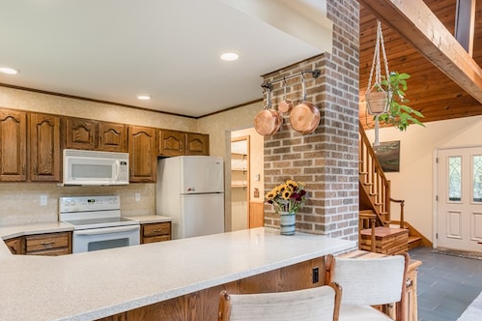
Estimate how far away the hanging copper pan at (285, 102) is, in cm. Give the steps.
Endpoints: (286, 80), (279, 113)
Physical span ≈ 28.5 cm
Apparent span = sqrt((286 - 279)^2 + (113 - 80)^2) = 34 px
Focal length ≈ 300 px
Distance = focal length * physical span / apparent span = 300 * 28.5 / 34 = 251.5 cm
